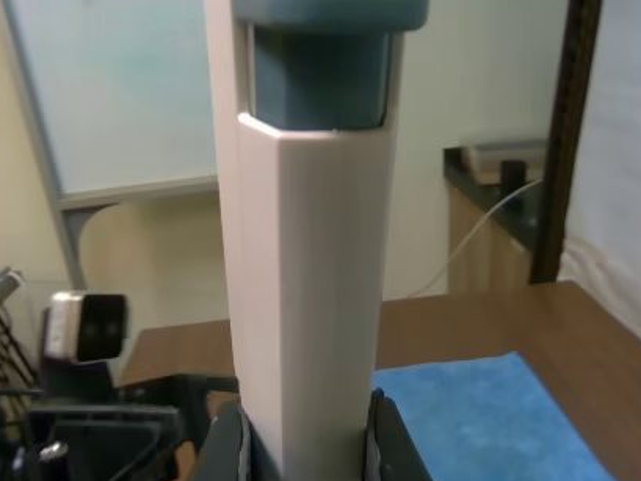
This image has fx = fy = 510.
(1) What is the distance between the camera and pixel 124,129, in centimeters?
Solution: 134.6 cm
(2) How far into the scene is pixel 394,392, counting from the camera, in centimeters?
Solution: 71.2 cm
(3) what depth is pixel 303,240 at
In centimeters, please.
Solution: 6.5 cm
(4) Determine the distance from pixel 475,75 to pixel 124,129. In centimeters, please.
Solution: 106.6 cm
(5) Less than 200 cm from the camera: is that where pixel 475,75 is?
Solution: yep
